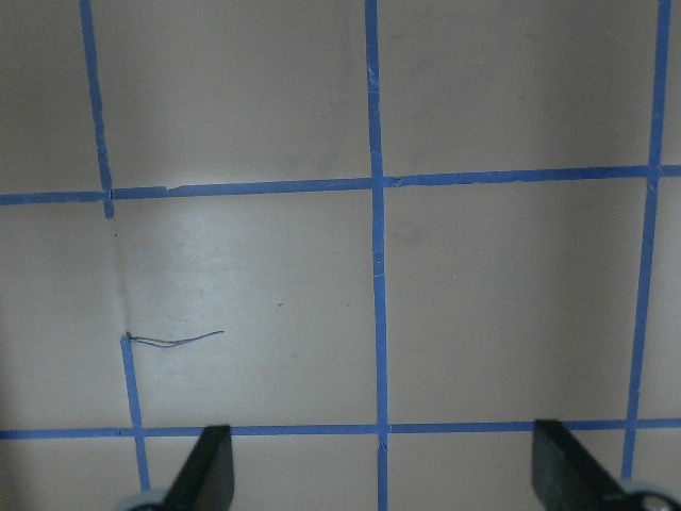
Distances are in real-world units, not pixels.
- the spot at pixel x=265, y=216 / the spot at pixel x=27, y=397 distance: 12.2 inches
- depth reading for the spot at pixel x=579, y=120: 16.6 inches
- the spot at pixel x=131, y=184 distance from lens: 17.6 inches
- the spot at pixel x=265, y=216 distance to camera: 17.7 inches
